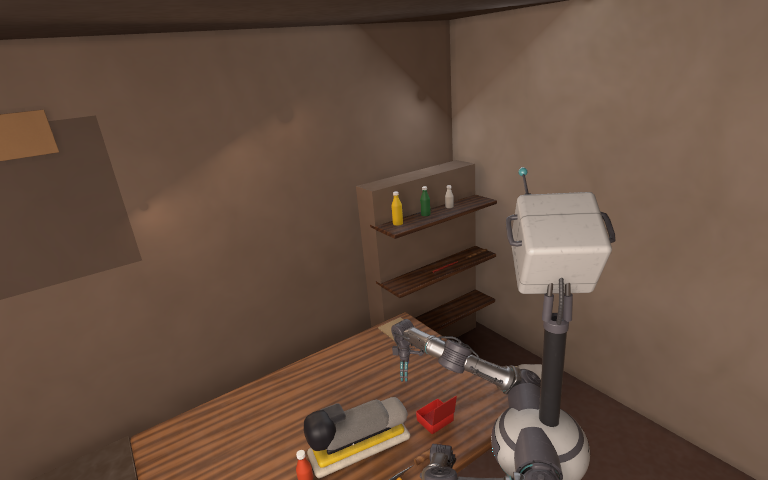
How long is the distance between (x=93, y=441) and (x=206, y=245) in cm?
131.6

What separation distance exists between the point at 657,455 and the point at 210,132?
10.354 feet

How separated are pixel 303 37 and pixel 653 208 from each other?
7.302 feet

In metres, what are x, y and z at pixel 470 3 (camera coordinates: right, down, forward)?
(0.422, -1.153, 2.172)

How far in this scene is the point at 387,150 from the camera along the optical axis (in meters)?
3.242

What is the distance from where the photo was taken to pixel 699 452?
8.402 ft

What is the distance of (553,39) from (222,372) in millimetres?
2948

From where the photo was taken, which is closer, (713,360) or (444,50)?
(713,360)

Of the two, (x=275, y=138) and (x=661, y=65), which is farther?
(x=275, y=138)

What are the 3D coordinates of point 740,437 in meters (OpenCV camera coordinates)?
(1.910, 1.058, 2.386)

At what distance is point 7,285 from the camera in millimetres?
2181

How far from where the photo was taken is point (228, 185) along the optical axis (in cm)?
265.9

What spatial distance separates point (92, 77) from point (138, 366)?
161.4 centimetres

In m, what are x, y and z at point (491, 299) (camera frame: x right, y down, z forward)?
(0.862, 0.477, 3.571)

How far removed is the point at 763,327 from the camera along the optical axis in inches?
84.79

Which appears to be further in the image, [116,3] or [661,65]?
[661,65]

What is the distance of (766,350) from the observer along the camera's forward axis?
2.171 m

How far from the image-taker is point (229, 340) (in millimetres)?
2936

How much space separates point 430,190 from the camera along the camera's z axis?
3.157 metres

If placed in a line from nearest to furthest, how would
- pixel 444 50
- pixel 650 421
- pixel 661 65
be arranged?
pixel 661 65
pixel 650 421
pixel 444 50

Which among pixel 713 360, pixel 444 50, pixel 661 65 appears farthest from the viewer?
pixel 444 50

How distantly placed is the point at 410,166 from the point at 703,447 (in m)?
2.546

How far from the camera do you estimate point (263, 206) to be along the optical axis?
2819mm
